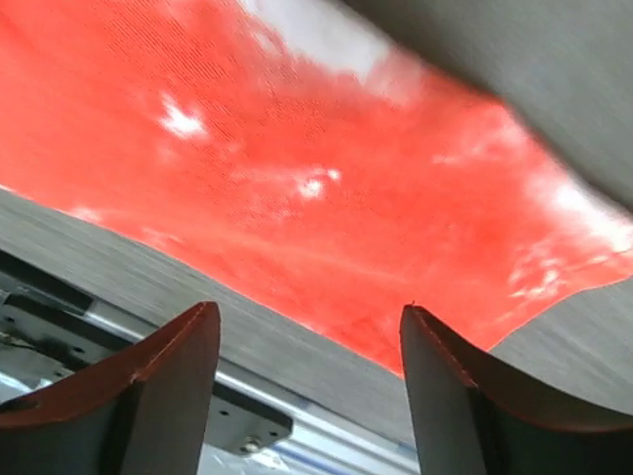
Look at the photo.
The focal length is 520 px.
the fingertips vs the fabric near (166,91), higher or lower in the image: lower
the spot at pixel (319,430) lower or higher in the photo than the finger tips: lower
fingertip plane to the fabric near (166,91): 7.6 centimeters
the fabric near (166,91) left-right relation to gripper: left
